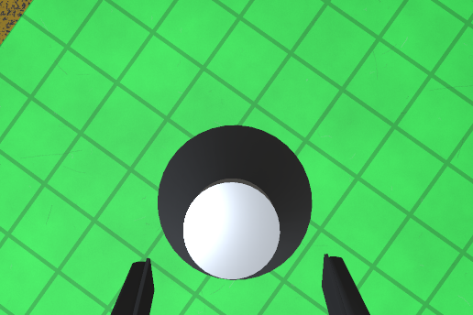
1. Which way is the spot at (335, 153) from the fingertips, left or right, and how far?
Should be 0.078 meters to the right.
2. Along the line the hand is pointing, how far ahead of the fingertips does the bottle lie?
Approximately 0.021 meters.
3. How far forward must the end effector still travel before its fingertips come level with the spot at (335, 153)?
Estimated 0.197 meters.
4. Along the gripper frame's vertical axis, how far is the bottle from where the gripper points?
Move 0.006 meters up.
